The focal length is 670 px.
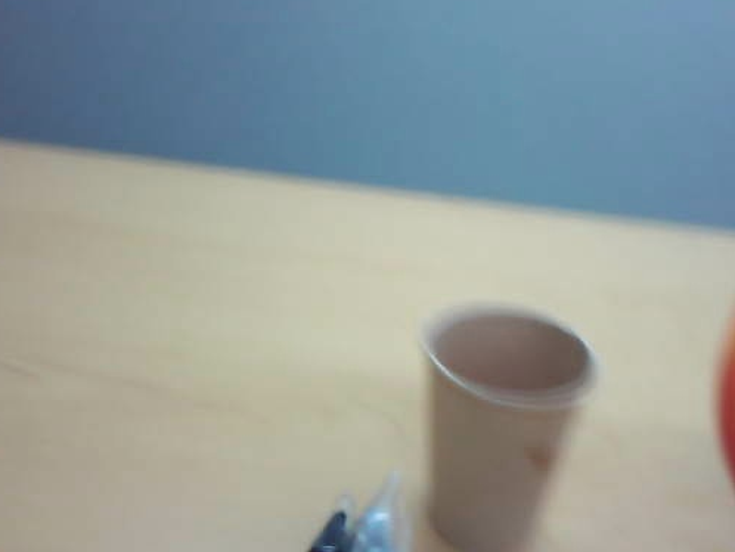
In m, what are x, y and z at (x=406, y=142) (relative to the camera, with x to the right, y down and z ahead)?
(0.042, -0.142, 0.710)

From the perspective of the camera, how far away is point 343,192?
2.353 feet

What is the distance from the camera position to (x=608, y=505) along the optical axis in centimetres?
33.8

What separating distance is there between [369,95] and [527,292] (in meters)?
0.281

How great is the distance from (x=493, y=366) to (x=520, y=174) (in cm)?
43.3

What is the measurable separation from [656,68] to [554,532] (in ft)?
1.663

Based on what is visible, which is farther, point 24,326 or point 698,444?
point 24,326

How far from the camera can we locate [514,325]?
0.316 metres

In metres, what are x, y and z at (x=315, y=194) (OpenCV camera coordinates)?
(-0.054, -0.086, 0.705)

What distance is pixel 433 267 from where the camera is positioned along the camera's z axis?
571 mm

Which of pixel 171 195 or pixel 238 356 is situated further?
pixel 171 195

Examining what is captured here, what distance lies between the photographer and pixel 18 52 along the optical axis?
2.340ft

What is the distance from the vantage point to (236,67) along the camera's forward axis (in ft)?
2.277

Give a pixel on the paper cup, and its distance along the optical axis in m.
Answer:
(506,427), 0.258 m

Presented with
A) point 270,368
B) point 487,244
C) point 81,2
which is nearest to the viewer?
point 270,368

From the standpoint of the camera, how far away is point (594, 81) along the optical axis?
661 millimetres

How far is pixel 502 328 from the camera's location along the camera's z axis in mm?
317

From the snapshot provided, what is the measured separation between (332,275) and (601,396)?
0.753 feet
